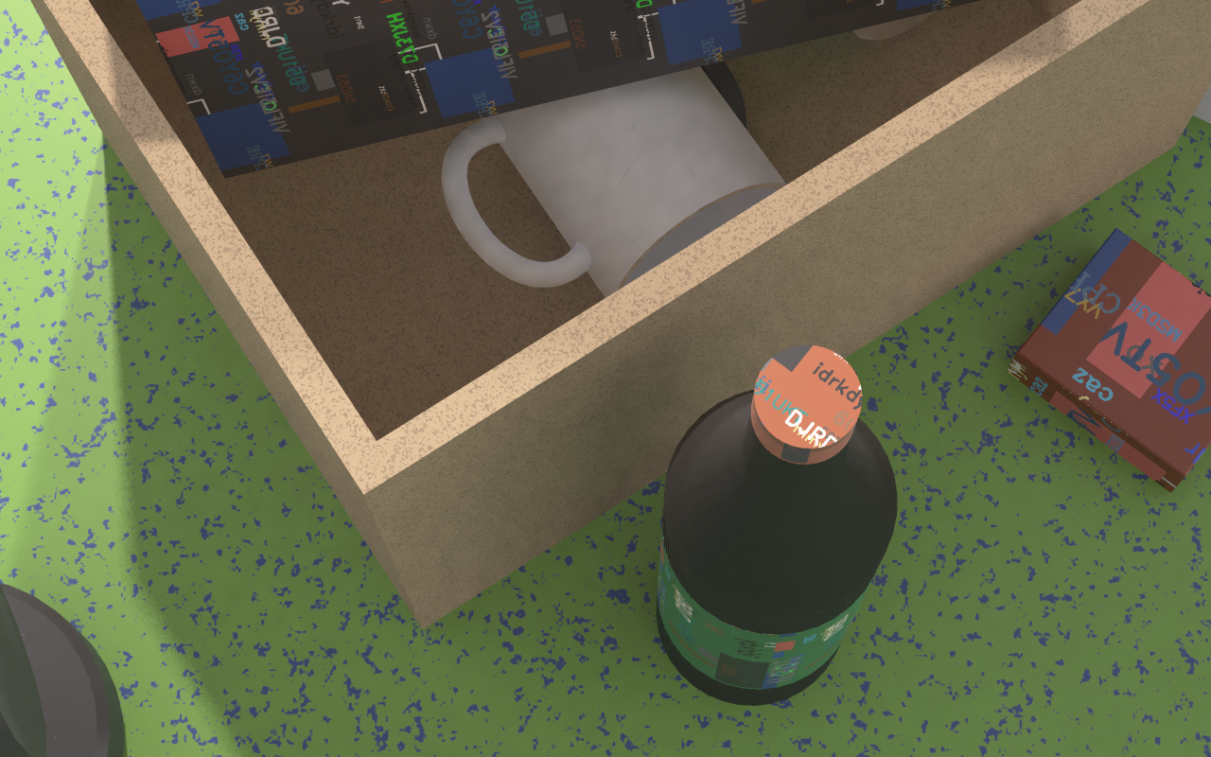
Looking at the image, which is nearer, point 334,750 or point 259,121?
point 259,121

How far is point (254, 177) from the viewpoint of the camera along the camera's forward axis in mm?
979

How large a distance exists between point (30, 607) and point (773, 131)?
0.365m

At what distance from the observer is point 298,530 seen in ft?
3.072

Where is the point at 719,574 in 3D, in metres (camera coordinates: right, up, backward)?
(0.036, -0.063, -0.731)

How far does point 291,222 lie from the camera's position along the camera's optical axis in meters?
0.973

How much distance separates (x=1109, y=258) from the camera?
0.940m

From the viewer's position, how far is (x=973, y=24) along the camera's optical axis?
998mm

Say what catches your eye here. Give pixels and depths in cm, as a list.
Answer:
- box (1129,359): 92.8 cm

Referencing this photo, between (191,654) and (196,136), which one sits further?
(196,136)

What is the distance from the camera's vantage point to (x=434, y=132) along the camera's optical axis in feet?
3.230

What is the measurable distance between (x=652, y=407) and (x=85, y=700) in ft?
0.816

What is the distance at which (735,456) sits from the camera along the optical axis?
0.701m

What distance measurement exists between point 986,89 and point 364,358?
0.314 metres

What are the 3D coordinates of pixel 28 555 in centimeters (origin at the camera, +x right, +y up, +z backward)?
(-23.5, -7.2, -93.4)

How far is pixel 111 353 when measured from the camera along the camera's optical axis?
959mm

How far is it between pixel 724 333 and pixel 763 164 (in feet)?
0.315

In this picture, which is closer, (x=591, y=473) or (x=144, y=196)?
(x=591, y=473)
